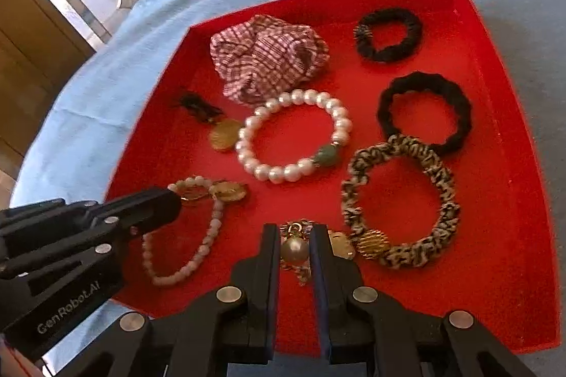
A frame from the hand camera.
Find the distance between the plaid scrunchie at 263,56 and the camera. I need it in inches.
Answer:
8.0in
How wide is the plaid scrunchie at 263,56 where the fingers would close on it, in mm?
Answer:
72mm
